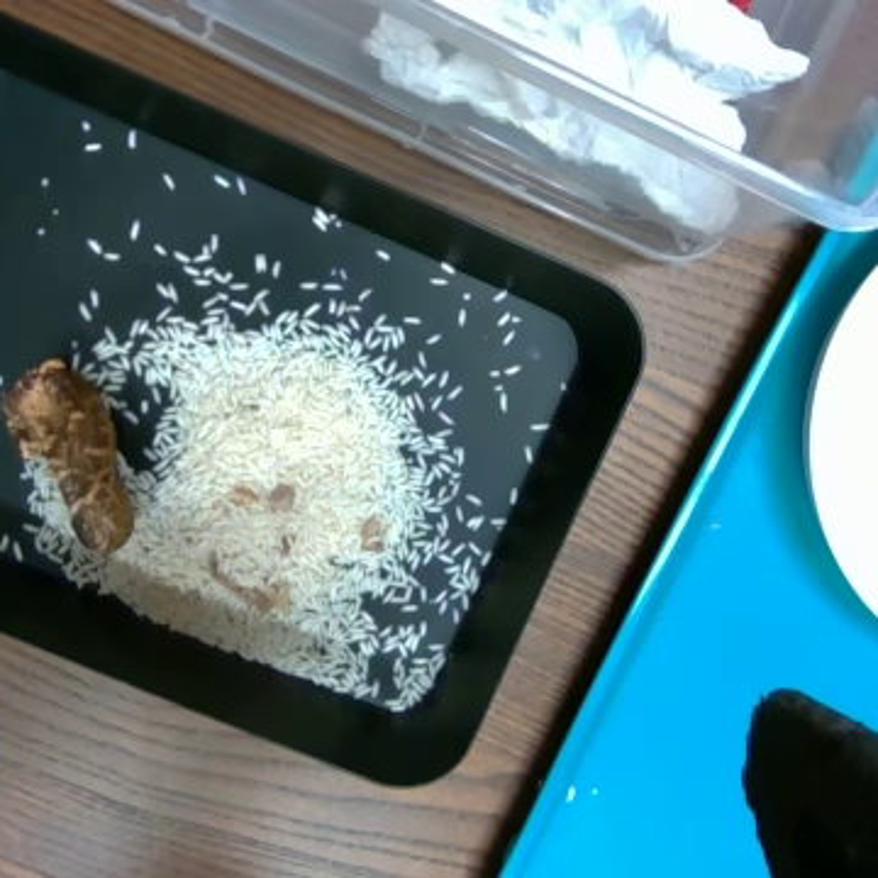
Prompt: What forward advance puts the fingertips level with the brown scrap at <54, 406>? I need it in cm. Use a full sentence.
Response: The approach depth from the fingertips to the brown scrap at <54, 406> is about 18 centimeters.

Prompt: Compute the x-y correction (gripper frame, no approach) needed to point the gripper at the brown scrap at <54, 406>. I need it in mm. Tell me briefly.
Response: Go 108 millimeters left and 36 millimeters down.

